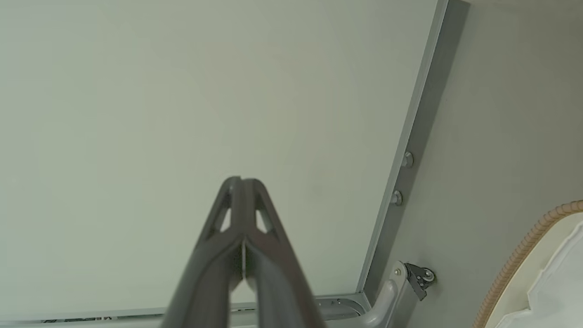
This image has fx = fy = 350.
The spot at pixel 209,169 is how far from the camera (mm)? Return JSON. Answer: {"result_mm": 708}
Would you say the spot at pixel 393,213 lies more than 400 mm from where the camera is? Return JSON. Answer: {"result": true}
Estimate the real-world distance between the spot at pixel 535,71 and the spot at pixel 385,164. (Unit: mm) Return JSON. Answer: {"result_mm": 315}
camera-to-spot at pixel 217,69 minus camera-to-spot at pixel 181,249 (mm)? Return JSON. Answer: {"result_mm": -178}
